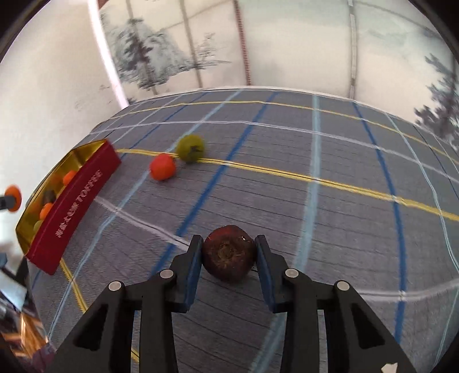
Operator: Is the green fruit at (x=190, y=148) less than 0.02 metres wide? Yes or no?
Robot: no
Operator: With respect to the camera, is the brown fruit at (x=228, y=250) moved farther or closer when it's brought to the green fruit at (x=190, y=148)?
Robot: farther
Operator: In the image, to move the red fruit at (x=161, y=166) to the brown fruit at (x=228, y=250), is the direction down or up?
Robot: down
